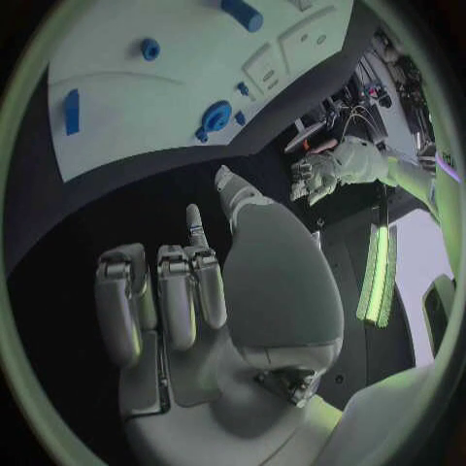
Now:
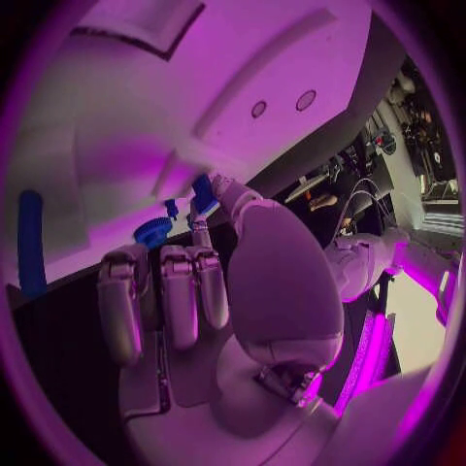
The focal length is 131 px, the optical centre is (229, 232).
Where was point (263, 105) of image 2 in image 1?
[304, 37]
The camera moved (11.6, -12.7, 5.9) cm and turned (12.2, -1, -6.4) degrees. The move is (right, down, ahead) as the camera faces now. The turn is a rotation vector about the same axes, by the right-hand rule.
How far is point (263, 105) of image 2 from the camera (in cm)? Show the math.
Match in image 1: (304, 37)
Lens distortion: too large to triangulate
Estimated depth ≈ 7.5 cm
